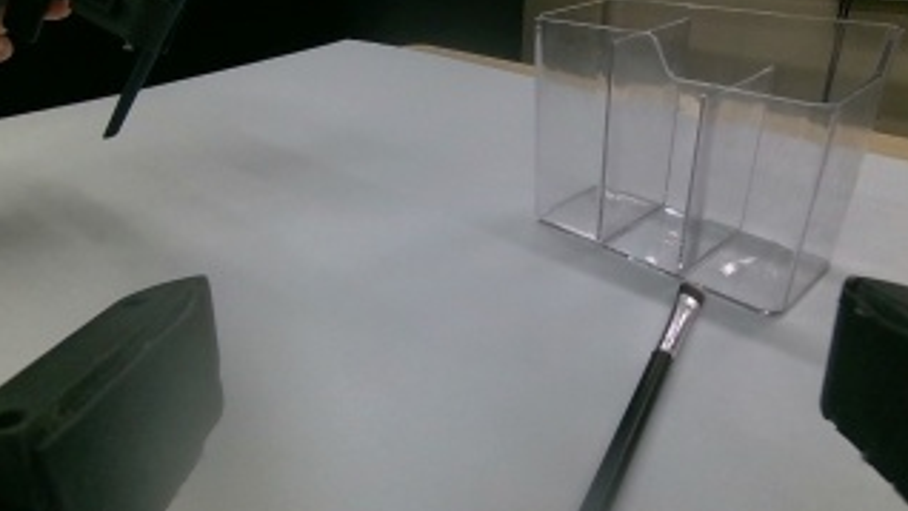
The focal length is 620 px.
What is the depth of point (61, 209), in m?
0.36
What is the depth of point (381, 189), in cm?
36.0
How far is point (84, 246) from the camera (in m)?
0.32
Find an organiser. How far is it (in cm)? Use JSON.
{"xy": [709, 104], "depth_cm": 22.2}
